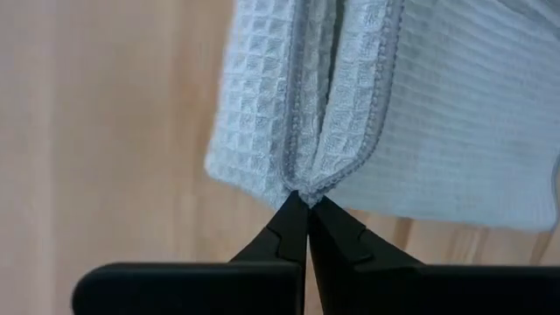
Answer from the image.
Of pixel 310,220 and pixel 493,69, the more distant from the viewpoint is pixel 493,69.
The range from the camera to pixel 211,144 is 0.133 meters.
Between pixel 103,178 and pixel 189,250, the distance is 0.054 meters.
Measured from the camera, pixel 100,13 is 0.108 meters away.
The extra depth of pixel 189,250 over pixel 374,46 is 0.030 meters.
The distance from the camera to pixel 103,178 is 0.122 meters.
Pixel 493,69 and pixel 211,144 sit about 0.196 meters from each other.
